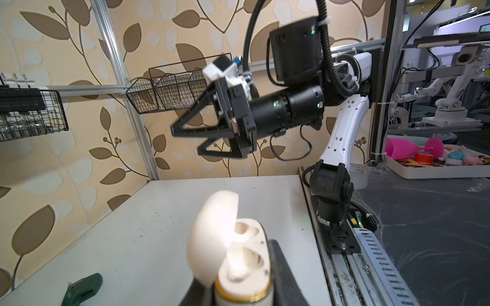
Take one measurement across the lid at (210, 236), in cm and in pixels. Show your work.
True size ≈ 1.7 cm
Edges: (191, 228), (230, 244)
Apparent size = √((230 − 191)² + (244 − 228)²) = 42 px
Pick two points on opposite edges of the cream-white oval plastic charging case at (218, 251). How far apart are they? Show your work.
True size ≈ 3.3 cm
Edges: (186, 255), (267, 245)
Apparent size = √((267 − 186)² + (255 − 245)²) = 82 px
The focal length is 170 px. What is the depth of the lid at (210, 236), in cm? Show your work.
Depth = focal length × true size / apparent size = 170 × 1.7 / 42 = 6.9 cm
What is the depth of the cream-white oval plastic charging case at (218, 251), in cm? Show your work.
Depth = focal length × true size / apparent size = 170 × 3.3 / 82 = 6.8 cm
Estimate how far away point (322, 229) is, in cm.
42.4
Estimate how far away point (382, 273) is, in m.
0.322
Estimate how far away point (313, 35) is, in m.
0.213
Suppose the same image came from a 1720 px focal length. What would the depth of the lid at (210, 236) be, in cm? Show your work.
Depth = focal length × true size / apparent size = 1720 × 1.7 / 42 = 69.6 cm
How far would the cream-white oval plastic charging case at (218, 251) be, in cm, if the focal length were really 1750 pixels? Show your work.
Depth = focal length × true size / apparent size = 1750 × 3.3 / 82 = 70.4 cm
